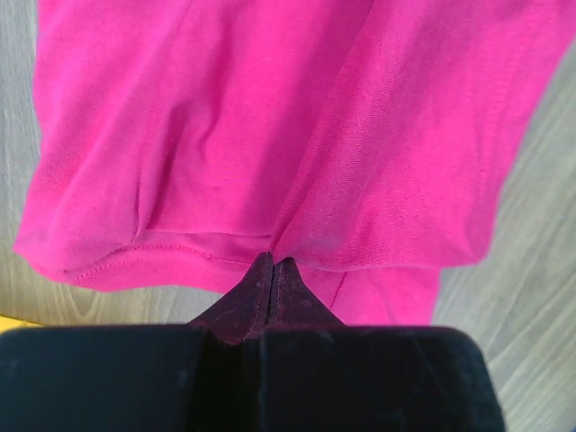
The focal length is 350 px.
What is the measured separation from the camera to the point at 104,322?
240 mm

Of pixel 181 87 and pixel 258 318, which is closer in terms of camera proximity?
pixel 258 318

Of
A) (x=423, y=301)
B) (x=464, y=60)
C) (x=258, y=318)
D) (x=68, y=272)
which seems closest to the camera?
(x=258, y=318)

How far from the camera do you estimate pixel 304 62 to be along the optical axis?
16.1cm

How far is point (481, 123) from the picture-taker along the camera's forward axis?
0.168 meters

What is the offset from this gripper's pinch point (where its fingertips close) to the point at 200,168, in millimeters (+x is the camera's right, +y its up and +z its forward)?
(-41, 43, 32)

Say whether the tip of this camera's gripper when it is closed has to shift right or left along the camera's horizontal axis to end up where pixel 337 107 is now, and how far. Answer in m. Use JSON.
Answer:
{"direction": "right", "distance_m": 0.027}

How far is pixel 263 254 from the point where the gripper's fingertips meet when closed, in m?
0.011

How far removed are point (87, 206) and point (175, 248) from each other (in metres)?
0.052

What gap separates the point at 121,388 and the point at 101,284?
0.634 feet

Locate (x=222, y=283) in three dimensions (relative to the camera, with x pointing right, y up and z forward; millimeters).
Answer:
(-40, -37, 208)

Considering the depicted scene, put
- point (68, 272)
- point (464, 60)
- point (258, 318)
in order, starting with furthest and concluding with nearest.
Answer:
point (68, 272) → point (464, 60) → point (258, 318)

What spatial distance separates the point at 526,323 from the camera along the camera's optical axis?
0.765 feet

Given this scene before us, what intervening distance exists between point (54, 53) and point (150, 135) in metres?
0.054

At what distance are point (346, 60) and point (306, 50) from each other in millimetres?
20

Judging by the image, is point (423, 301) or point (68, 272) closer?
point (68, 272)

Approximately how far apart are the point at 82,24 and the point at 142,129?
0.050 meters

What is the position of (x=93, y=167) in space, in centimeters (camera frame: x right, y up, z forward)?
(-9.3, 2.5, 16.4)

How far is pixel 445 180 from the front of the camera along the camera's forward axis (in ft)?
0.570

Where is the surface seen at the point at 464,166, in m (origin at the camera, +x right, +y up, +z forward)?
(0.086, 0.027, 0.173)

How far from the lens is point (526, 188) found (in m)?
0.191

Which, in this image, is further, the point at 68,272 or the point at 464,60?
the point at 68,272

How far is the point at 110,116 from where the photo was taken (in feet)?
0.527

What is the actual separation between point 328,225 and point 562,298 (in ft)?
0.568

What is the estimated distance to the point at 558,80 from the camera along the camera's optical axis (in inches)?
6.55

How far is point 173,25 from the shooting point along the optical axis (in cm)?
14.8

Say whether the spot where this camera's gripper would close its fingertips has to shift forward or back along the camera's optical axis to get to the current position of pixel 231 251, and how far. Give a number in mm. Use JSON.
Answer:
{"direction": "forward", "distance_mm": 52}
